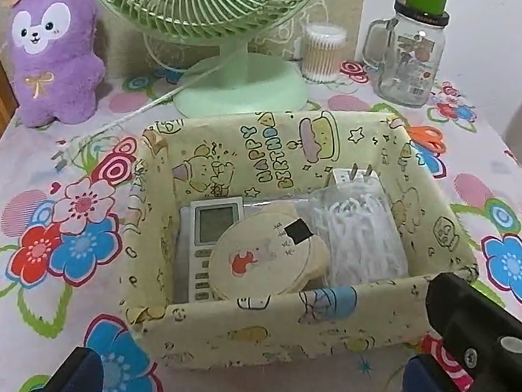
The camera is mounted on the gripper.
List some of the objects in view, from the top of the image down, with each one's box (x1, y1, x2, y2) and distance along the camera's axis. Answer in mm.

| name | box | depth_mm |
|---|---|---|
| cotton swab container | [302, 24, 347, 83] | 420 |
| fabric storage basket | [122, 111, 478, 368] | 277 |
| white calculator | [188, 197, 244, 302] | 289 |
| round beige case | [209, 203, 329, 299] | 238 |

